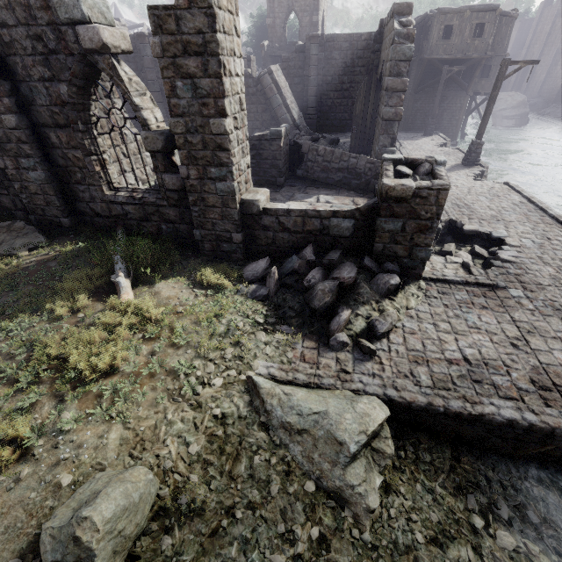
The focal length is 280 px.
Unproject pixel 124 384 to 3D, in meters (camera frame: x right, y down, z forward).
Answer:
(-2.50, 1.65, 4.48)

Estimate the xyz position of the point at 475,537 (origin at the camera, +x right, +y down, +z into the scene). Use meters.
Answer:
(2.65, 3.50, 3.83)

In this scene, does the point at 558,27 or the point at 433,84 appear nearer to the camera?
the point at 433,84

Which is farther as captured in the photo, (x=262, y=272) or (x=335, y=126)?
(x=335, y=126)

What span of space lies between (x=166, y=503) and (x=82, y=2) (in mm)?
8694

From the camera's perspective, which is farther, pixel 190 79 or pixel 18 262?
pixel 18 262

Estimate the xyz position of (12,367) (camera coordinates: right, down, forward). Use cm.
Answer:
(-431, 139, 452)

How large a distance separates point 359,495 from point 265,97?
811 inches

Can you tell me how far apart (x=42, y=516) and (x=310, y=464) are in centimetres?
311

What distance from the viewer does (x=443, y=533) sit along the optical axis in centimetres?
374

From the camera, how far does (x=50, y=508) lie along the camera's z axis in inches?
123

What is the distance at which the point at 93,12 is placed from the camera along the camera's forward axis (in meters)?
5.71

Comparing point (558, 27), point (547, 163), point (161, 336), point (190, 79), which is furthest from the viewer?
point (558, 27)

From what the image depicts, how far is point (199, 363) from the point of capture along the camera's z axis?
4957 millimetres

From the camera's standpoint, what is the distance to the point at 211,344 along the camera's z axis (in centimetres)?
520

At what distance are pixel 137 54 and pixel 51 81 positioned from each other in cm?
1599

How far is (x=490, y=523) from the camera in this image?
395 cm

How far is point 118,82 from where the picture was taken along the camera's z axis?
20.3 ft

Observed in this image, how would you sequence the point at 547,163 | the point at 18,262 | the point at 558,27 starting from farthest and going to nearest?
the point at 558,27 → the point at 547,163 → the point at 18,262

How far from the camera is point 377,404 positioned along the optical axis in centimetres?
414

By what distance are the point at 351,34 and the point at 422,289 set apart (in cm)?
2109

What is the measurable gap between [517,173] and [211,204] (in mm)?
25436

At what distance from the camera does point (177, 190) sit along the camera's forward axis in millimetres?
7324
